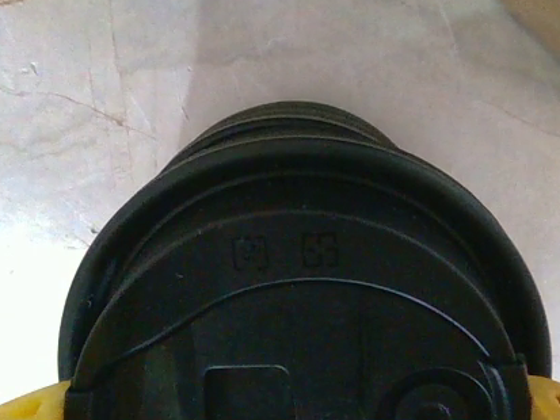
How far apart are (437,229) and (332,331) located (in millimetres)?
25

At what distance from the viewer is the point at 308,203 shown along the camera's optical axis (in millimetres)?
79

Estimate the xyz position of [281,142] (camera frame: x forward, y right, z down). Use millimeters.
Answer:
(89, 0, -11)

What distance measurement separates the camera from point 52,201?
19.2 centimetres

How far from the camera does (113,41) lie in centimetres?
18.1

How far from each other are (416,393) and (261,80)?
0.410 feet

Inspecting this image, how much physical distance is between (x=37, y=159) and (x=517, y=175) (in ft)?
0.545

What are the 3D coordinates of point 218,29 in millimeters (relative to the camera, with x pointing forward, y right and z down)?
(178, -20, -60)

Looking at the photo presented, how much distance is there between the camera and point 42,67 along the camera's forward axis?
185mm

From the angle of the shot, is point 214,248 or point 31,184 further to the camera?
point 31,184

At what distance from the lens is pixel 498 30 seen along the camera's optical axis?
0.558 ft

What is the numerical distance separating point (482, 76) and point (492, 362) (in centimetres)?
12.1

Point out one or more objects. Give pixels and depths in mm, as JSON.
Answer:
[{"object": "top lid", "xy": [297, 350], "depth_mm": 80}]

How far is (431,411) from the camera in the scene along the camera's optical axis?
0.263 ft

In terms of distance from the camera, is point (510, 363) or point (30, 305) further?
point (30, 305)

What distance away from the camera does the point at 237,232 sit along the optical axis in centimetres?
7.7

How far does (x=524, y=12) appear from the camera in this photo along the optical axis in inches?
6.29
